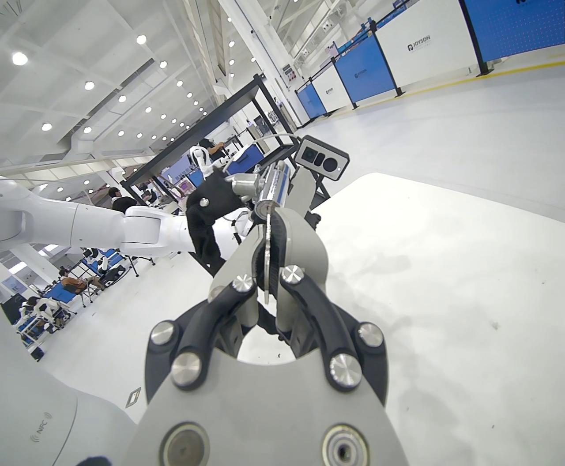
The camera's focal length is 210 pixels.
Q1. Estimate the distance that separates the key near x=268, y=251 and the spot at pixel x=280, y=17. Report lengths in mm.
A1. 6801mm.

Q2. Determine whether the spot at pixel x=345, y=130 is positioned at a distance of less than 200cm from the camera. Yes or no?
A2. No.

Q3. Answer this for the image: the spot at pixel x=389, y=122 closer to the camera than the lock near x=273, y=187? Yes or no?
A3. No.

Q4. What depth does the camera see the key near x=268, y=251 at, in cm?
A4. 11.5cm.

